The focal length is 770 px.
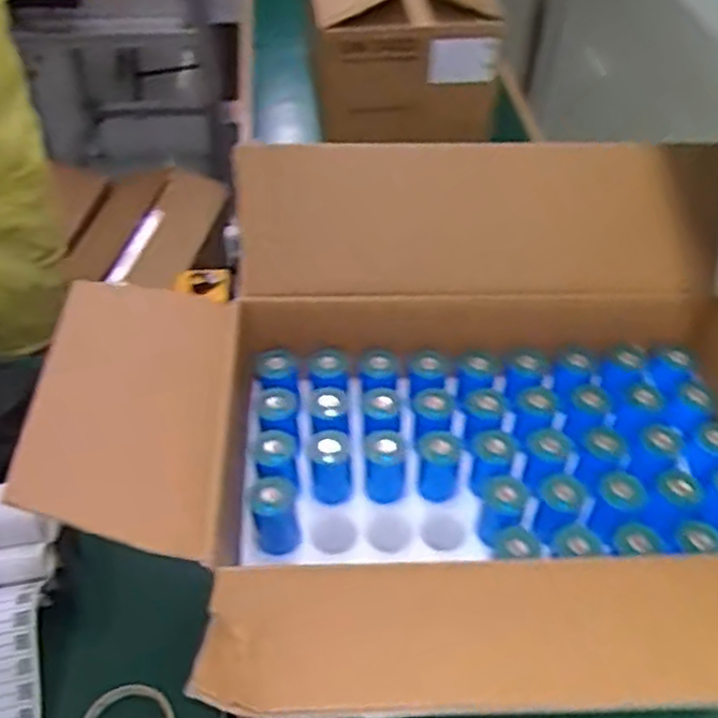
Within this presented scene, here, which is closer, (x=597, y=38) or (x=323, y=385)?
(x=323, y=385)

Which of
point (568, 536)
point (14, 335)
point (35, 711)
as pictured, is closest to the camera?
point (568, 536)

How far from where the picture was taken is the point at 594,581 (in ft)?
1.69

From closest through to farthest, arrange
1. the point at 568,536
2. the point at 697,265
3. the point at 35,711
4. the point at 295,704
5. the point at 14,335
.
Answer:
1. the point at 295,704
2. the point at 568,536
3. the point at 35,711
4. the point at 697,265
5. the point at 14,335

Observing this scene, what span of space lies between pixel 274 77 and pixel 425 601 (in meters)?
1.33

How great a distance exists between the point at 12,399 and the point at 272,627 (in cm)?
58.6

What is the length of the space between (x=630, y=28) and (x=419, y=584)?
3.772 feet

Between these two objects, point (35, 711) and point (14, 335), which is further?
point (14, 335)

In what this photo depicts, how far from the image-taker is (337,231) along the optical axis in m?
0.80

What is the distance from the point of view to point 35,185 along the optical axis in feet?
3.87

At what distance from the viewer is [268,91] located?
160.8 centimetres

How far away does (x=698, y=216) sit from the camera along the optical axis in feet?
2.54

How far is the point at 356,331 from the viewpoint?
0.82 meters

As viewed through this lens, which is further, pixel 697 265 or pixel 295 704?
pixel 697 265

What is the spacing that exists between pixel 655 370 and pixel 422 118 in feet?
2.49

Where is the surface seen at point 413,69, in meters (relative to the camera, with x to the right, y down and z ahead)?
(0.090, -0.477, 1.272)

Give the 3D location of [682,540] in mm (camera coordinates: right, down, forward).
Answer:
(267, 150, 637)

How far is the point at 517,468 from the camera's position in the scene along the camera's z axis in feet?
2.41

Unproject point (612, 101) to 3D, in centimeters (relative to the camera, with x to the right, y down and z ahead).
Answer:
(47.2, -48.0, 144.1)

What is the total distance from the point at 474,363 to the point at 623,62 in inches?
33.40

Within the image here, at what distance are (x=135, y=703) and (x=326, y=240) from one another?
49.2 cm

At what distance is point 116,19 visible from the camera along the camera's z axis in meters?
1.97

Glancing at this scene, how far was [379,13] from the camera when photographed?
47.26 inches
